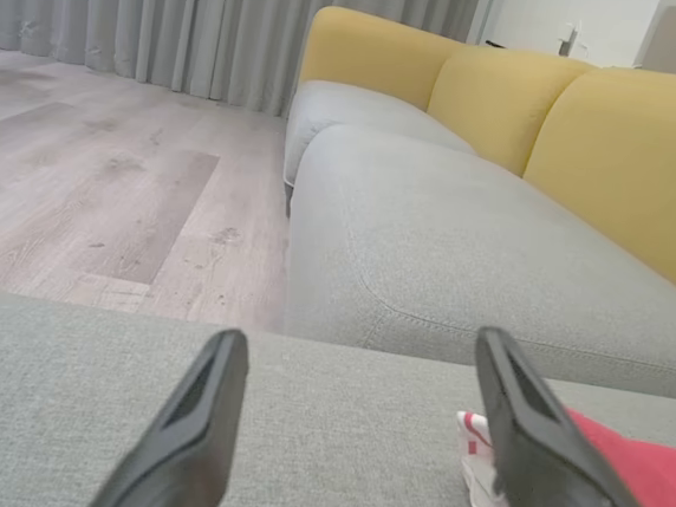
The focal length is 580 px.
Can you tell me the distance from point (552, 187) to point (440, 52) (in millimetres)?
1389

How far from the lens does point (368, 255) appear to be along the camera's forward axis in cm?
66.1

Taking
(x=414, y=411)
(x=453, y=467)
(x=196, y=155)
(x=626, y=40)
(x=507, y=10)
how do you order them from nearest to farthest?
(x=453, y=467) → (x=414, y=411) → (x=626, y=40) → (x=196, y=155) → (x=507, y=10)

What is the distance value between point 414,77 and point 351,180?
1847 mm

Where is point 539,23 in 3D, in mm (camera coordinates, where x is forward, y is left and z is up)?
(2480, -850, 971)

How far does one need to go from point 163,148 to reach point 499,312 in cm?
185.1

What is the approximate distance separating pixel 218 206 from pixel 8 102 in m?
1.121

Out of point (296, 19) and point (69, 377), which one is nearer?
point (69, 377)

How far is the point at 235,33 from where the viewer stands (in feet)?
11.118

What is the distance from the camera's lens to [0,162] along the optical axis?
5.312ft

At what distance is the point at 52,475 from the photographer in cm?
21.3

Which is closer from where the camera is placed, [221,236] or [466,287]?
[466,287]

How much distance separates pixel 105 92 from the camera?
9.417 ft

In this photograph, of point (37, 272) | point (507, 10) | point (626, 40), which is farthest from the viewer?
point (507, 10)

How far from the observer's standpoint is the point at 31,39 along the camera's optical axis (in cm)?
332.2

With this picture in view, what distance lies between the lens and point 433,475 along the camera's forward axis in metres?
0.261

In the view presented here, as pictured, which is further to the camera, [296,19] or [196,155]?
[296,19]

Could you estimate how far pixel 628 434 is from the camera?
1.140 ft

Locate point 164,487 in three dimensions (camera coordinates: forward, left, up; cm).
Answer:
(7.2, 2.2, -3.0)

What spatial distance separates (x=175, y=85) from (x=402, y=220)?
3.023m

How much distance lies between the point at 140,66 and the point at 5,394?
11.445ft

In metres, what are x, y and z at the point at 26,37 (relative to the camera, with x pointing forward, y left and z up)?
(3.316, 1.724, 1.196)

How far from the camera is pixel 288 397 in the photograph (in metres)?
0.301
